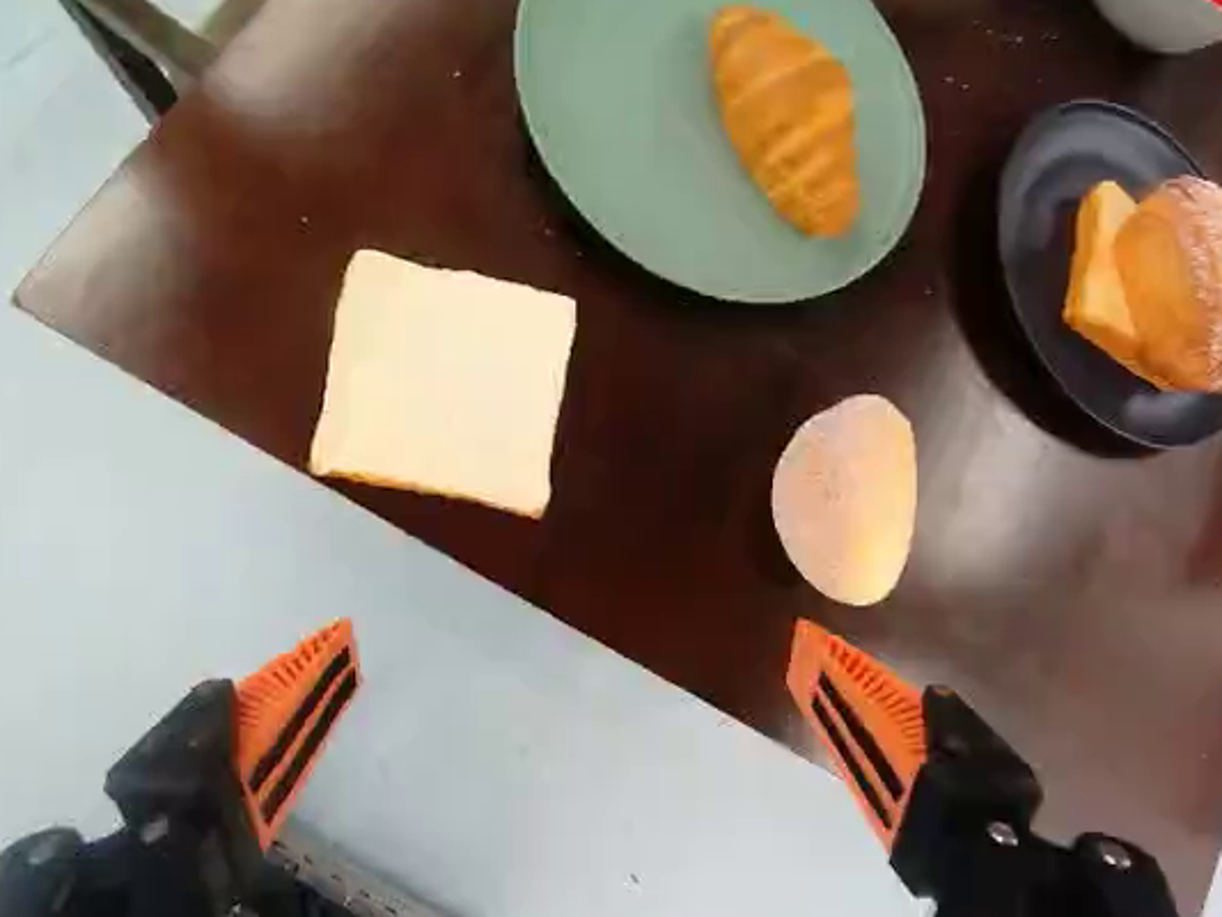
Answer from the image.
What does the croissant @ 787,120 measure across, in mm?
Roughly 68 mm
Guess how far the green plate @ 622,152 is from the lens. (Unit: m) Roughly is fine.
Roughly 0.30 m
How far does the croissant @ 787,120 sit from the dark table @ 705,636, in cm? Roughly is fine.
Roughly 28 cm
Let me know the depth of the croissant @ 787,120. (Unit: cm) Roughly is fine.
Roughly 29 cm
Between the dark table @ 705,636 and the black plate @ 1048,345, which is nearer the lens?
The dark table
